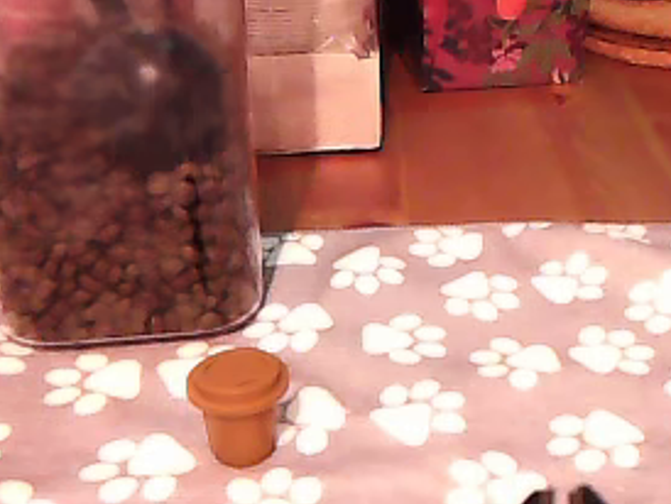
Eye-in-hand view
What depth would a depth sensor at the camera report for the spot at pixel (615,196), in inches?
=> 20.2
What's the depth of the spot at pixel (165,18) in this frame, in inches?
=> 14.2
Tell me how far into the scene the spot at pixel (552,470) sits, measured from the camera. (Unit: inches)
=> 13.7
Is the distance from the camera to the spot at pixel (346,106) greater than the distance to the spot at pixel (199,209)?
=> yes
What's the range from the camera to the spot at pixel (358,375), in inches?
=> 15.6
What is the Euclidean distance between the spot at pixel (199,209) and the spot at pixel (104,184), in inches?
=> 1.3
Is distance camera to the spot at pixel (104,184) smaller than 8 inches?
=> no
